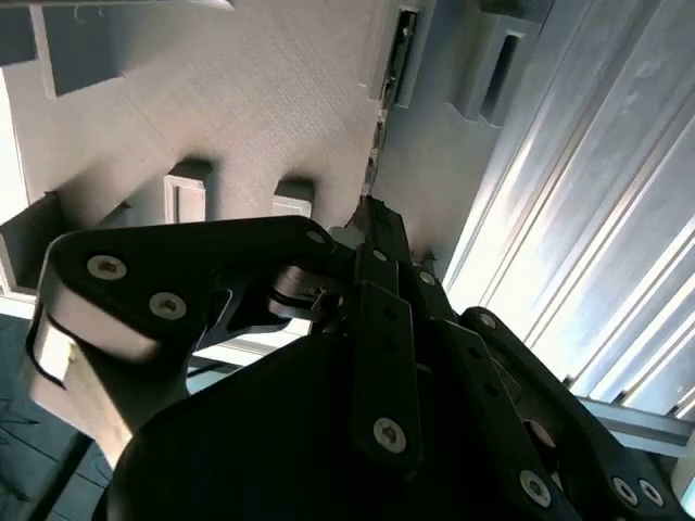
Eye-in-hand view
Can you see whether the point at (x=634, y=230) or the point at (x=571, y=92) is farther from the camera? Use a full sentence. Between the point at (x=634, y=230) and the point at (x=571, y=92), the greater distance from the camera belongs to the point at (x=634, y=230).
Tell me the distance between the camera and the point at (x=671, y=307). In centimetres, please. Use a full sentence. The camera's distance to the point at (x=671, y=307) comes out to 23.3cm.
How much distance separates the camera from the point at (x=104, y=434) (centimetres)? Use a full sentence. The range from the camera to the point at (x=104, y=434) is 7.2cm.
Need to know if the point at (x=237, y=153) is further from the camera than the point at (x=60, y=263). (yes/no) yes
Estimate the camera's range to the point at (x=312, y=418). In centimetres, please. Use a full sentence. Measured from the camera, the point at (x=312, y=418) is 7.1cm away.
